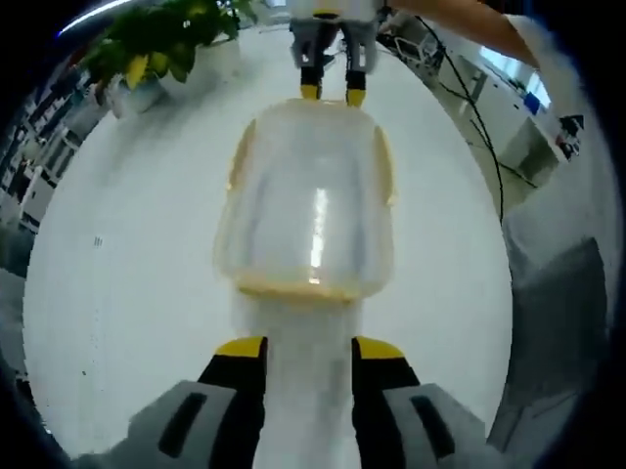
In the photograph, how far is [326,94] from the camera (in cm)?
30.1

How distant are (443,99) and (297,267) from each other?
124.30 inches

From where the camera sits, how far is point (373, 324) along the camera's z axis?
167mm

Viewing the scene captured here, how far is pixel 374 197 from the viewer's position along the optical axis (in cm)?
21.6

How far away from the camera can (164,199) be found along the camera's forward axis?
21.3 centimetres

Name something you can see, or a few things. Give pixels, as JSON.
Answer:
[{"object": "white tabletop", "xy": [127, 293]}]

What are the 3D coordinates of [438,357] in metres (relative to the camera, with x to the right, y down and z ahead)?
(0.129, 0.115, 0.153)

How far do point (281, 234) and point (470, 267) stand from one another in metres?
0.222

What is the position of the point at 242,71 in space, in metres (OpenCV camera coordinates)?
(-0.170, -0.429, 0.364)

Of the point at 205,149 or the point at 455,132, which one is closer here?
the point at 205,149

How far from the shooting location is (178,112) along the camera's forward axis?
29.9 cm

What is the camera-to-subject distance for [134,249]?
0.609 ft

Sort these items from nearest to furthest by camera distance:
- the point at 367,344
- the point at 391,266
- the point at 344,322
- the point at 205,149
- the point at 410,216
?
the point at 367,344 → the point at 344,322 → the point at 391,266 → the point at 410,216 → the point at 205,149

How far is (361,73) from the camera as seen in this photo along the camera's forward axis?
0.517ft

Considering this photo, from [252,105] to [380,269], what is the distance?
32.5 centimetres

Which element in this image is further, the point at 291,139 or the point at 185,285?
the point at 291,139

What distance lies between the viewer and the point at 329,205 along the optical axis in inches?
8.29

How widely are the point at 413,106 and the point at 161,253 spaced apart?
0.479 metres
